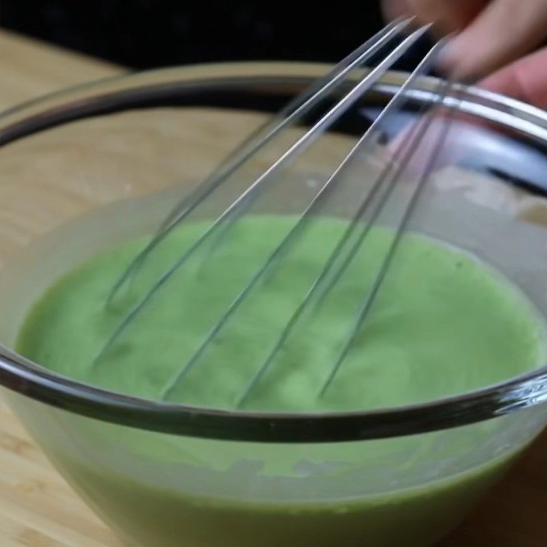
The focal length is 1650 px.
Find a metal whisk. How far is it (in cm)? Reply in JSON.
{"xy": [255, 189], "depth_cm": 49.2}
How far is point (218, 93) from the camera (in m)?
0.52
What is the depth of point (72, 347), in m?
0.44
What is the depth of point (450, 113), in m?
0.50
